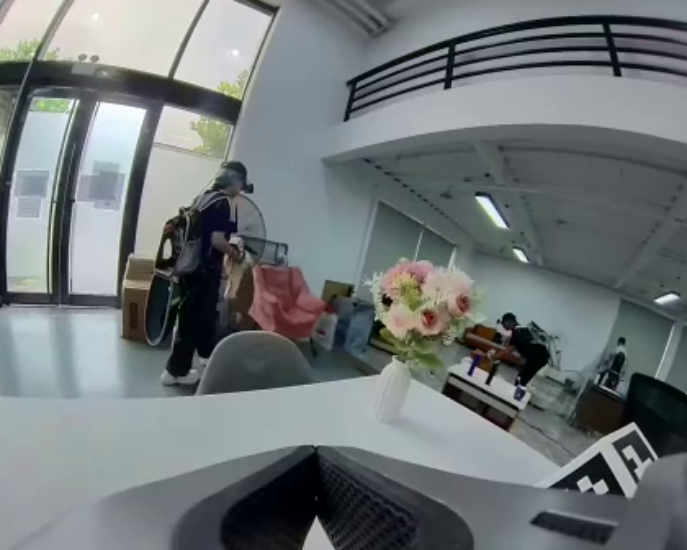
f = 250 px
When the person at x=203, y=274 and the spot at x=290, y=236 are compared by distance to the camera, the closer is the person at x=203, y=274.
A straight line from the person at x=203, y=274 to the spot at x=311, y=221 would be 7.3 ft long.
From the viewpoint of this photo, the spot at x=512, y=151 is 7.4 ft away.
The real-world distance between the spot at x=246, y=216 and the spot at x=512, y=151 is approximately 9.0 ft.
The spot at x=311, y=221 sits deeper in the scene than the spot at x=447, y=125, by 4.8 ft.
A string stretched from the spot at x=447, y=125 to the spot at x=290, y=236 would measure 7.2 ft.
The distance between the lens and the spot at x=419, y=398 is 1.8 ft.
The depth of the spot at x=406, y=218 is 15.7 ft.
